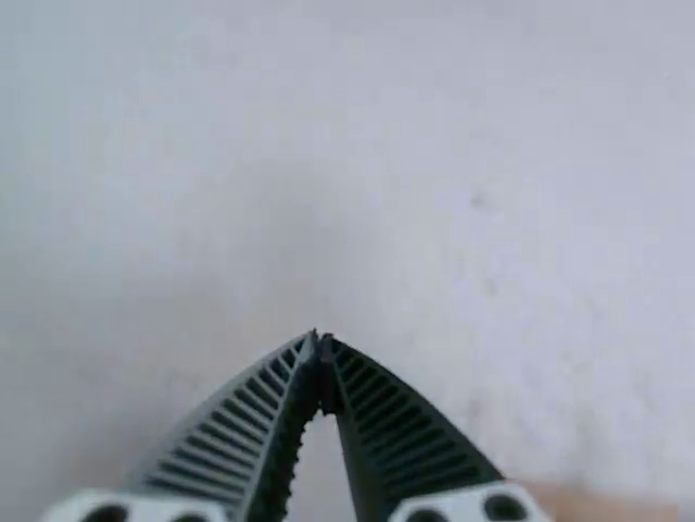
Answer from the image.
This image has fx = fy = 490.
the point at <684, 506> camera depth	17.9 centimetres
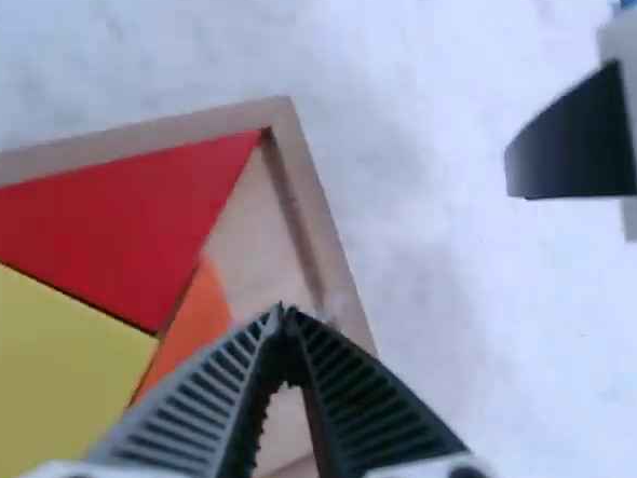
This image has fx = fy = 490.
the point at <328, 385> camera depth	9.7 centimetres
